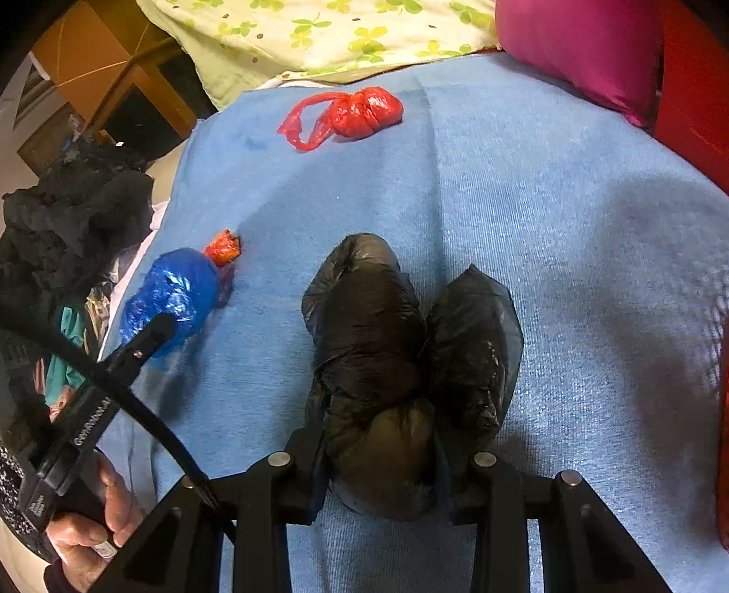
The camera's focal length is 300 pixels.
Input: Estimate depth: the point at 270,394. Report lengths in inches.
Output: It's roughly 6.4 in from the lens.
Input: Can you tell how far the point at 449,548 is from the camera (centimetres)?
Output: Maybe 8.5 cm.
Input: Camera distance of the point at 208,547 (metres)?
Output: 0.043 m.
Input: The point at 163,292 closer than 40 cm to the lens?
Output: Yes.
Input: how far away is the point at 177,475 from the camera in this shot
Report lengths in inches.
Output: Estimated at 6.3 in.
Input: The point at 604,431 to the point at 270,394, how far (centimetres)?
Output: roughly 17.7 cm
